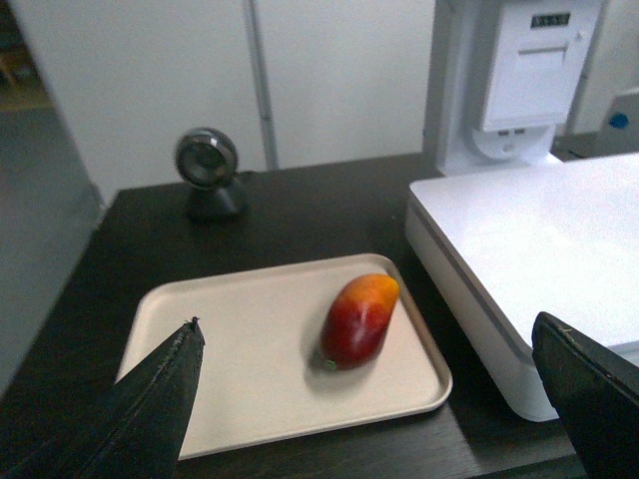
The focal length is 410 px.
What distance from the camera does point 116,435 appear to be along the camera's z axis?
0.066m

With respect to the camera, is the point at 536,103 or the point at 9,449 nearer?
the point at 9,449

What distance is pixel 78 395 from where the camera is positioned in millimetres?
378

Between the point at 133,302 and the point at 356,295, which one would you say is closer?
the point at 356,295

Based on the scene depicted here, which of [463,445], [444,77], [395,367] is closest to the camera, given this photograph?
[463,445]

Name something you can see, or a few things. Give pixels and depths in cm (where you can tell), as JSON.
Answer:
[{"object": "beige tray", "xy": [255, 360], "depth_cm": 39.5}, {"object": "dark red mango", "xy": [359, 317], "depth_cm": 36.1}, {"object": "round black scanner", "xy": [208, 170], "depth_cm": 58.9}, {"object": "white scale", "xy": [539, 240]}]

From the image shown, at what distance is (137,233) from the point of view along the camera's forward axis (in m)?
0.603

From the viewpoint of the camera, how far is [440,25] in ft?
1.679

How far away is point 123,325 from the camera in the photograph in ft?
1.476

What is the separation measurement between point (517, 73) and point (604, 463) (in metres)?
0.505

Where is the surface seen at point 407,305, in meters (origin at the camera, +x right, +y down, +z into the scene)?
(0.086, 0.063, 0.437)

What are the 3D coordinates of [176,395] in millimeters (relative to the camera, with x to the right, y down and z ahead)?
(-33, 32, 85)

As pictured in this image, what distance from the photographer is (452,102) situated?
1.745ft

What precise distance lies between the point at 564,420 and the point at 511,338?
23.4 cm

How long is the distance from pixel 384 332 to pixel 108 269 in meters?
0.388

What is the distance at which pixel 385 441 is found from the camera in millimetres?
324

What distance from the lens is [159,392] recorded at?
78 millimetres

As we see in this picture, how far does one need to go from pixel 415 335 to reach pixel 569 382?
1.073ft
